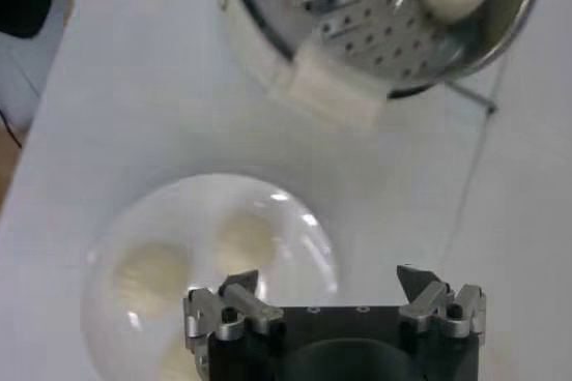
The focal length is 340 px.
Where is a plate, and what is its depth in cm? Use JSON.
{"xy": [292, 222], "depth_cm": 45.2}
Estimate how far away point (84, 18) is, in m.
0.380
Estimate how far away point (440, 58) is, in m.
0.359
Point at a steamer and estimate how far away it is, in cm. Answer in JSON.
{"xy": [395, 47], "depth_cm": 34.8}
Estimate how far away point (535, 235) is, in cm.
62.0
